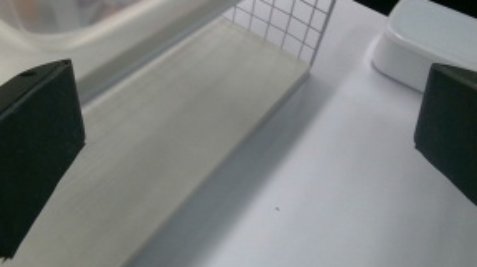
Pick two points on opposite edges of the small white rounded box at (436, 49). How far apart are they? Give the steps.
Real size ≈ 11.3 cm
Edges: (420, 92), (452, 10)
Apparent size = √((452 − 420)² + (92 − 10)²) = 88 px
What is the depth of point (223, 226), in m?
0.31
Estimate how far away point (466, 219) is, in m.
0.33
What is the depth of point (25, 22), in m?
0.14
